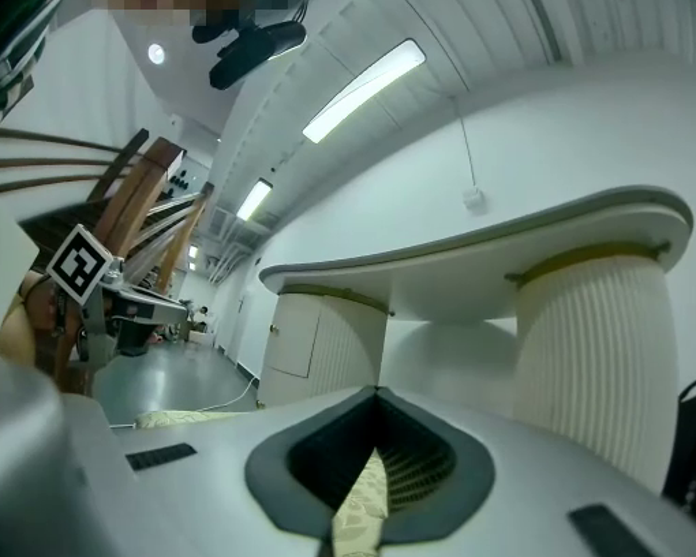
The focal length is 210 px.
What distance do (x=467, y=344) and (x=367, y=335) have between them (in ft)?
1.293

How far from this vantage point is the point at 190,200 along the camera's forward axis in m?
3.061

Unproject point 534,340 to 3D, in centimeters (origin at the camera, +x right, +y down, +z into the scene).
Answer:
(30.2, 10.0, 24.8)

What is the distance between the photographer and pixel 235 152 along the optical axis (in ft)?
7.596

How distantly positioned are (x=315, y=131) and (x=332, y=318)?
2.178m

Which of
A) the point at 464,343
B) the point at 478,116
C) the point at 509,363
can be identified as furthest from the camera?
the point at 478,116

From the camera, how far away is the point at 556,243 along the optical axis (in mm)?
216

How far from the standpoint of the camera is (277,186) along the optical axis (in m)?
2.872

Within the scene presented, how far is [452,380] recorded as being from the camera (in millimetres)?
651

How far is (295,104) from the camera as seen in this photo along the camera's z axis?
1.677m

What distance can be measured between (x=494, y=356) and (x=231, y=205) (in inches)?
165.56

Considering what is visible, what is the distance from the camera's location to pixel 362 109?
165.1 cm

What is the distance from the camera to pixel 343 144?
81.20 inches

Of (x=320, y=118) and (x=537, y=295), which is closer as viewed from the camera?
(x=537, y=295)

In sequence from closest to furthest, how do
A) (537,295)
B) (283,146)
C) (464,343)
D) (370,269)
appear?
(537,295) → (370,269) → (464,343) → (283,146)

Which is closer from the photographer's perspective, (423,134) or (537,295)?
(537,295)

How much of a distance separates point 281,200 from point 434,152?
2489mm

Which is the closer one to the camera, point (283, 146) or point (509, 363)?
point (509, 363)

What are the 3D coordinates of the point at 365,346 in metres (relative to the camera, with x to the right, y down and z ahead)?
(0.048, 0.200, 0.587)

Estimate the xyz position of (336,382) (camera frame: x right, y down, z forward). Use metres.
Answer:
(-0.036, 0.278, 0.514)

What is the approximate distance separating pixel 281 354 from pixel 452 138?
1.729 meters

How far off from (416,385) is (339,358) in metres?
0.431

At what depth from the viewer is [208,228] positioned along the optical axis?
13.358 ft
